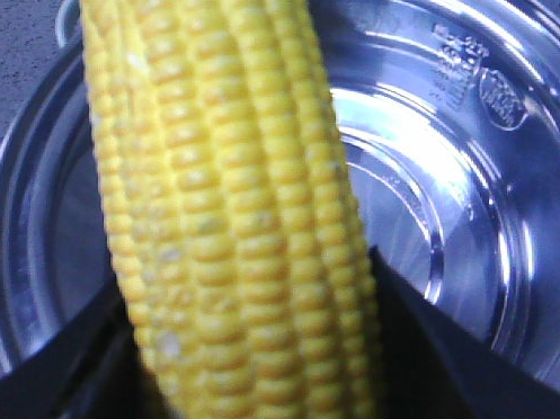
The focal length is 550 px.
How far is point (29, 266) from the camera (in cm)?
20.5
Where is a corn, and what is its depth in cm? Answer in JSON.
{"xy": [233, 228], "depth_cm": 9.0}
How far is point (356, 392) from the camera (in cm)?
8.4
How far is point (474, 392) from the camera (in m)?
0.068
